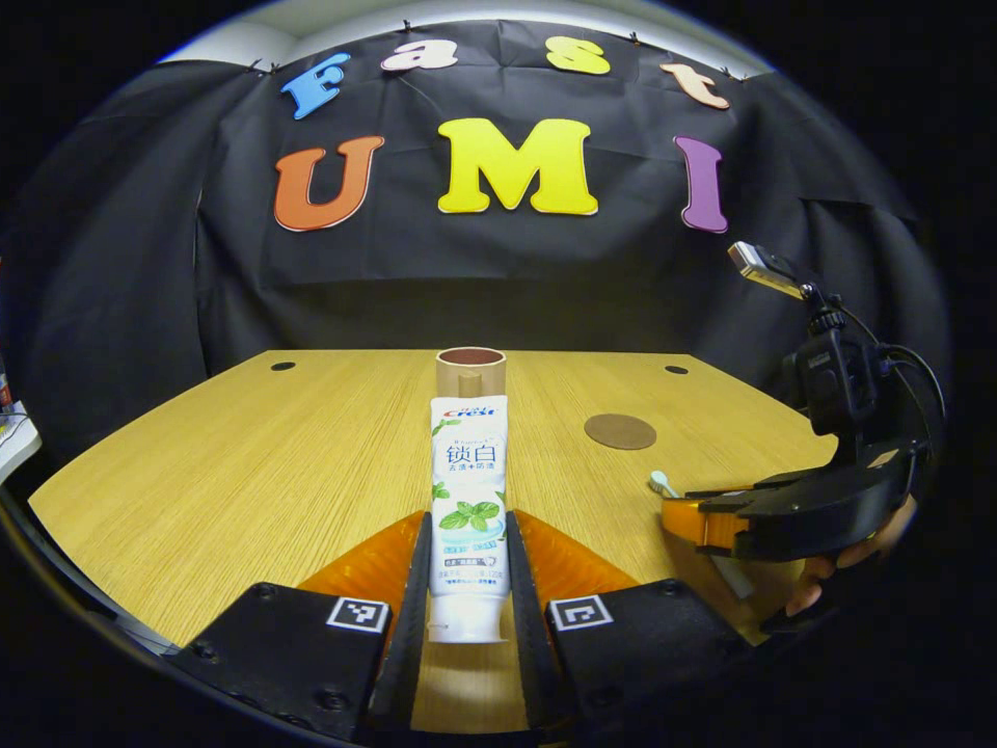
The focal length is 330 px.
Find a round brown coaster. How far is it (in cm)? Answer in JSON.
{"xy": [615, 429], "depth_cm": 35.6}
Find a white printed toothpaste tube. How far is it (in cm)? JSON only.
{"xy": [467, 580], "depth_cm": 10.0}
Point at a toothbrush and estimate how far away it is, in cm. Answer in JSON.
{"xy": [656, 481], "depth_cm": 24.4}
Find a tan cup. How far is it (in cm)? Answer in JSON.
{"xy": [472, 367], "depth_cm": 29.4}
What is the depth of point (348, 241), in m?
0.618
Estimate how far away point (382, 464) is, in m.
0.286
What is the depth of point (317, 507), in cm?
22.1
